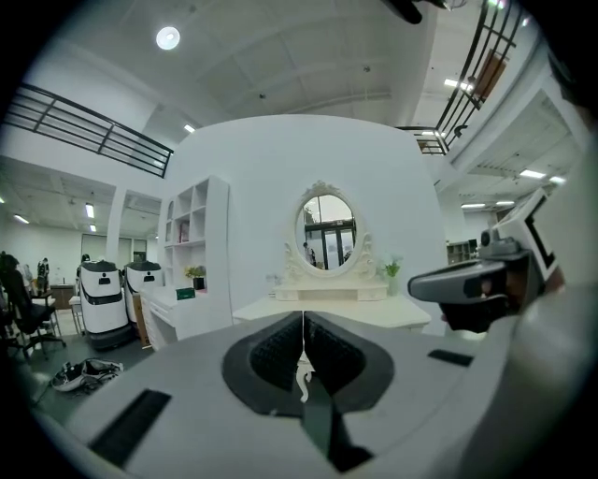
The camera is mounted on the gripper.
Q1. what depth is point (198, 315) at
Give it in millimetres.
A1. It's about 935 millimetres away.

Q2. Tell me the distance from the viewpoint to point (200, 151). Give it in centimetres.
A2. Looks like 183.4 centimetres.

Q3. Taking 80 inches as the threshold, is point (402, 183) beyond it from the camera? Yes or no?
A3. No

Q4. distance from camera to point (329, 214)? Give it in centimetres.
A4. Its depth is about 104.1 centimetres.

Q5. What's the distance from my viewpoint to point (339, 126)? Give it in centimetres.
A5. Maybe 107.4 centimetres.

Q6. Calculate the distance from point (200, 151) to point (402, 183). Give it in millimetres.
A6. Best guess: 2832 millimetres.

